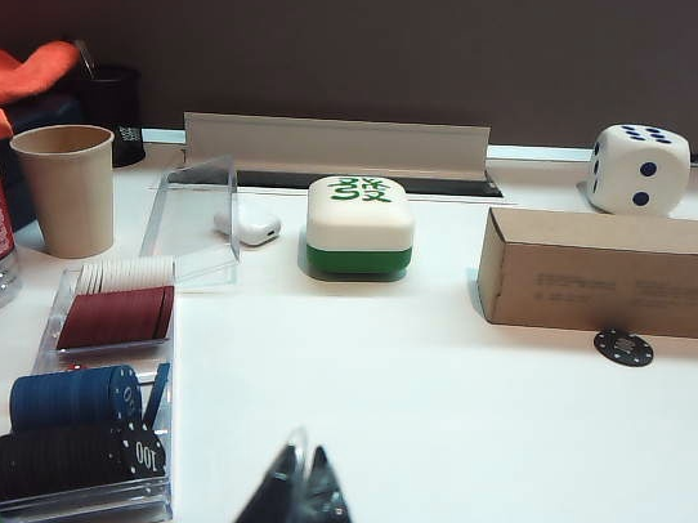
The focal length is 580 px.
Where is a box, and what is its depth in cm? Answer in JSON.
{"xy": [658, 276], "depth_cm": 40.7}
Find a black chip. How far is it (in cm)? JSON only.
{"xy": [626, 349], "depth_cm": 40.5}
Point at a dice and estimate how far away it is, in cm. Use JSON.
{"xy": [640, 162], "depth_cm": 59.1}
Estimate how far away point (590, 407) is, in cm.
35.4
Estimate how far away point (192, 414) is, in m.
0.332
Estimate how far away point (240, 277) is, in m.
0.468
